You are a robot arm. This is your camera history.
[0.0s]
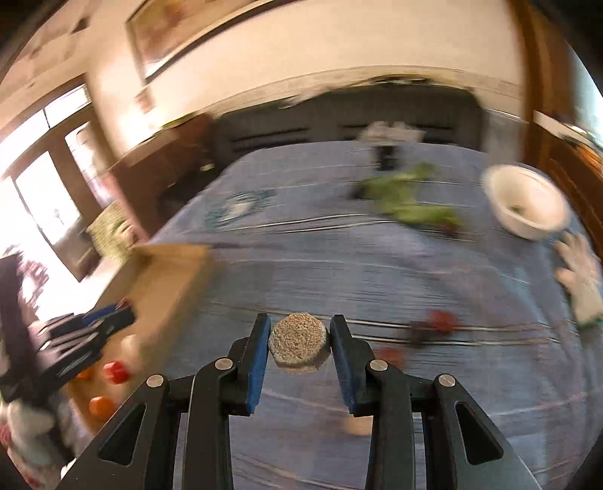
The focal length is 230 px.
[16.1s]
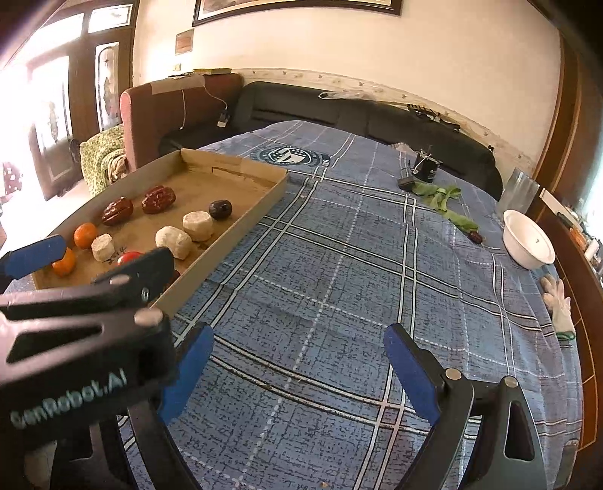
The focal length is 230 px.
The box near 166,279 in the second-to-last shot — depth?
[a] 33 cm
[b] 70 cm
a
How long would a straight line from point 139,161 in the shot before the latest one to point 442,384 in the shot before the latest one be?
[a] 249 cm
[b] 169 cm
b
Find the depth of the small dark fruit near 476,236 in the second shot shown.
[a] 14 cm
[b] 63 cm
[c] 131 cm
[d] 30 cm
d
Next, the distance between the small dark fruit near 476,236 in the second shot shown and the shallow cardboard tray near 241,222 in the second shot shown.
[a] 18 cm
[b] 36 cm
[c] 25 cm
b
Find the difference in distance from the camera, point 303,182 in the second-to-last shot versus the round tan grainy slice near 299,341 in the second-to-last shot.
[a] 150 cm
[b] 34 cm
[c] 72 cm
b
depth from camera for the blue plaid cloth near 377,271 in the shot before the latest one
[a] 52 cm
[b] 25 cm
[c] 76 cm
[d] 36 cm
b
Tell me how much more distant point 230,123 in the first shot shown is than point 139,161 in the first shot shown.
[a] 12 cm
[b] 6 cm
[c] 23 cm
c
